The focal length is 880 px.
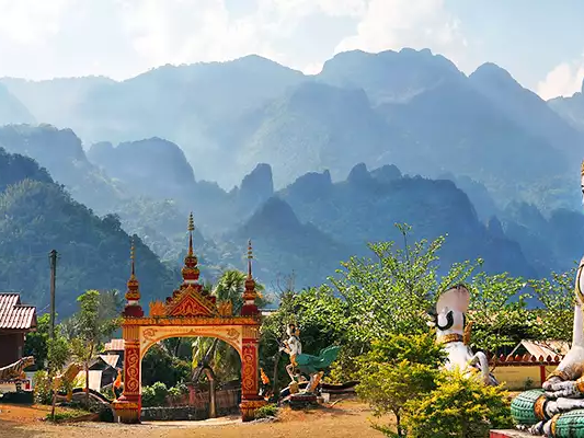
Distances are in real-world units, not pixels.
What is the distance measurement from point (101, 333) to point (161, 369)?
955 cm

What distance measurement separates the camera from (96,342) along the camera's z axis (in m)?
41.3

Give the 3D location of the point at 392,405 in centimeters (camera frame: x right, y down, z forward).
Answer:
(153, 284, 1341)

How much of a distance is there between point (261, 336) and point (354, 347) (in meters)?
4.14

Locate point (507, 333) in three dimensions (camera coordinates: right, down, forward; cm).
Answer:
(695, 370, 2861)

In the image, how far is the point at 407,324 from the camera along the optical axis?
22.2 metres

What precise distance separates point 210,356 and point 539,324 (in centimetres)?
1116

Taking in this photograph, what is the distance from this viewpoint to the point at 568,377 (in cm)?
772

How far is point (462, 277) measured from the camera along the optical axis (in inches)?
983

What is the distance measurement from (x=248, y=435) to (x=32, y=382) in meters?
15.1

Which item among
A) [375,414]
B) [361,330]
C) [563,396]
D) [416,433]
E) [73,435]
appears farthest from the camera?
[361,330]

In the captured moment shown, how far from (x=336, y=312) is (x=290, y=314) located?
10.2ft

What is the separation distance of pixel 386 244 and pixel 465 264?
2.36 meters

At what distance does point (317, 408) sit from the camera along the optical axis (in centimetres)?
2097

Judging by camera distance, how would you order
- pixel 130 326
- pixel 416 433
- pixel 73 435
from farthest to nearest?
pixel 130 326 > pixel 73 435 > pixel 416 433

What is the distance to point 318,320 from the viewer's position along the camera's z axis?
2897cm

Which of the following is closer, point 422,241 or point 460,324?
point 460,324

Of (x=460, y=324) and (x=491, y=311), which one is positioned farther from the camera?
(x=491, y=311)

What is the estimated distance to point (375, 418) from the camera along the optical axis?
59.8 feet

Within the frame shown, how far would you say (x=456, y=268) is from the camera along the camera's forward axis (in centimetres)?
2491

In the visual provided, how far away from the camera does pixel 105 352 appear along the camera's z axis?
47.1 metres

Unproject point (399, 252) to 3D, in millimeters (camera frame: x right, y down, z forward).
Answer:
(3130, 977, 25761)
